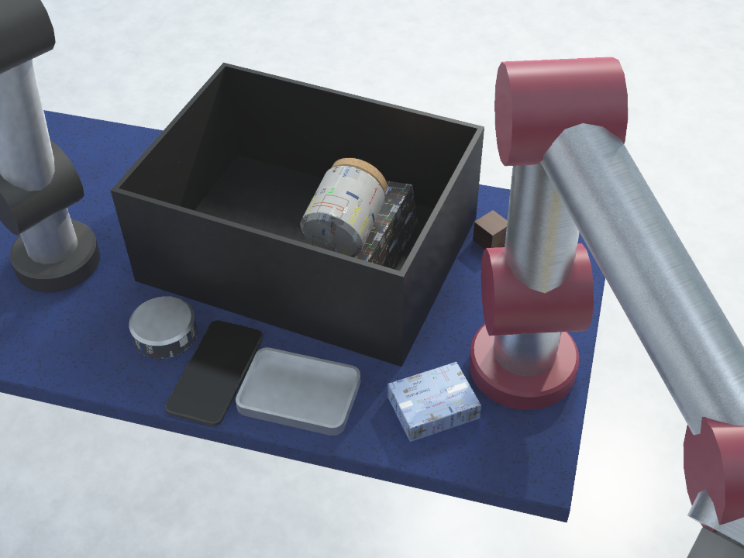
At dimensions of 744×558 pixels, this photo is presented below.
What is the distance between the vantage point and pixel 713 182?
2559mm

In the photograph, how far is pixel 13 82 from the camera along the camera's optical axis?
43.80 inches

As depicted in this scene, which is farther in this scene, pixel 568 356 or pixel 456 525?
pixel 456 525

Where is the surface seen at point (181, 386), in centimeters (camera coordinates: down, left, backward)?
(13.5, 24.0, -124.8)

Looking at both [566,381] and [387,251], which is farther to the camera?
[387,251]

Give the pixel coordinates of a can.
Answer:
[163,327]

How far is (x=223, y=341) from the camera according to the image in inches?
51.08

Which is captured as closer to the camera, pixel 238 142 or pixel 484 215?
pixel 484 215

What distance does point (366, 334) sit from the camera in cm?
125.8

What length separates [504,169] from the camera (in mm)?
2602

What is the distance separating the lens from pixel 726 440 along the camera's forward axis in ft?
2.822

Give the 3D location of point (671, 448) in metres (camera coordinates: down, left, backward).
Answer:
(0.344, -0.608, -2.012)

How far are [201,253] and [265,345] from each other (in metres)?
0.147

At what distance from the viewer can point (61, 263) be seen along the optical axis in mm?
1360

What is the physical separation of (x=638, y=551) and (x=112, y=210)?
3.747 ft

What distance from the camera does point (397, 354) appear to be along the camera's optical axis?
126.2 centimetres

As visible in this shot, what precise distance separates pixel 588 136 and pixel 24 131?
66.1 cm

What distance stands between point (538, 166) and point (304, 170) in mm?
592

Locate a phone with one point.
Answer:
[215,373]
